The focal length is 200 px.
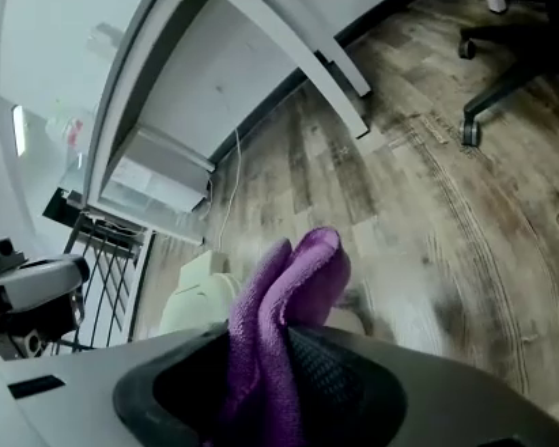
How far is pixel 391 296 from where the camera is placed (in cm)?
44.0

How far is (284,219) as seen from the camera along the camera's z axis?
80.3 centimetres

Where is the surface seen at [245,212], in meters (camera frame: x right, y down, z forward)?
(-0.172, -0.055, 1.032)

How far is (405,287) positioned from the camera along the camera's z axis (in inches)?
16.68

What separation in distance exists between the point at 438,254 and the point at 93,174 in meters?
1.24

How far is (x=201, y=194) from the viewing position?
1.52 m

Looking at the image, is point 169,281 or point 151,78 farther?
point 169,281

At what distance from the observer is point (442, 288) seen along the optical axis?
0.37 m

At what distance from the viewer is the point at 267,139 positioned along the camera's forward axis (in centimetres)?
118.5

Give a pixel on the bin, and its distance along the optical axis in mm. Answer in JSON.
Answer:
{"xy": [185, 303], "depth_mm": 251}

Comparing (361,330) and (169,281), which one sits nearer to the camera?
(361,330)

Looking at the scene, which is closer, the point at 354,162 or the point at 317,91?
the point at 354,162

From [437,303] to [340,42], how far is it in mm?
1332

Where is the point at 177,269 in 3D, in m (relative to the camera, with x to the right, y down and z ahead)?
(-0.774, 0.357, 1.440)

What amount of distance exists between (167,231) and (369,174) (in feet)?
3.58

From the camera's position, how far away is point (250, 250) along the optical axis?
0.88m

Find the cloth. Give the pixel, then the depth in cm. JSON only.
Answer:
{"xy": [295, 295], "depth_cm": 11.0}

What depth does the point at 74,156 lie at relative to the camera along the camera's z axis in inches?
73.38

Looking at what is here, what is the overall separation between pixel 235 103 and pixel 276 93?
283 millimetres
